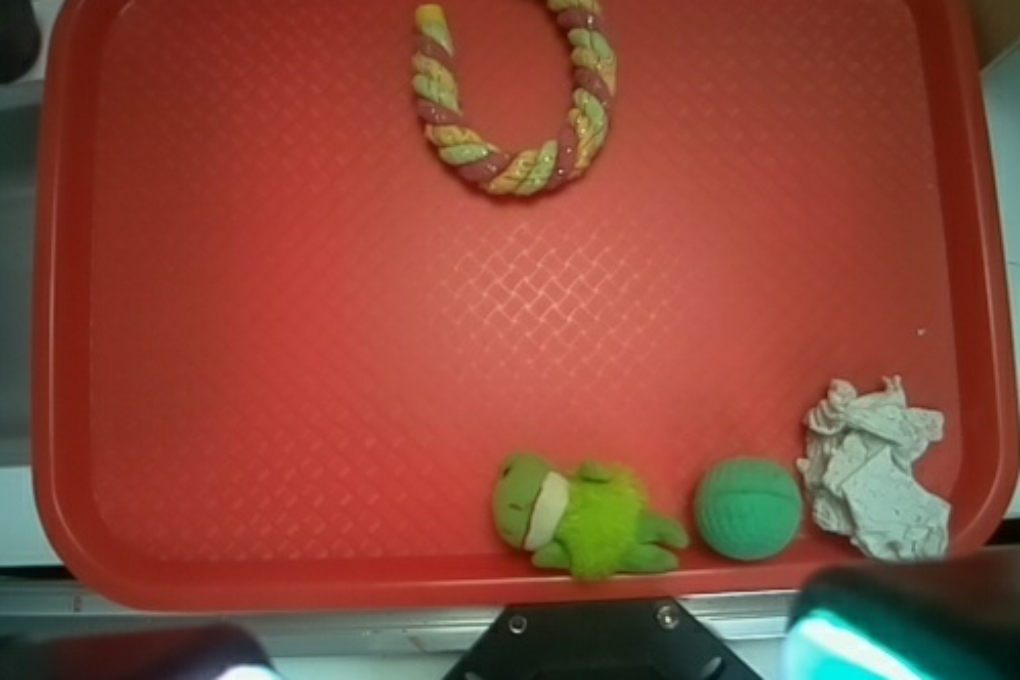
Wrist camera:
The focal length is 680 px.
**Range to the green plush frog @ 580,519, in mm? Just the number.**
251

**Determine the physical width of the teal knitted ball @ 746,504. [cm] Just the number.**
4.1

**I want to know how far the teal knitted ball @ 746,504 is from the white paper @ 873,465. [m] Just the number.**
0.050

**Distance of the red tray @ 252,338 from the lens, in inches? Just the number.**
11.0

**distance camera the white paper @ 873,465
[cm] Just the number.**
25.0

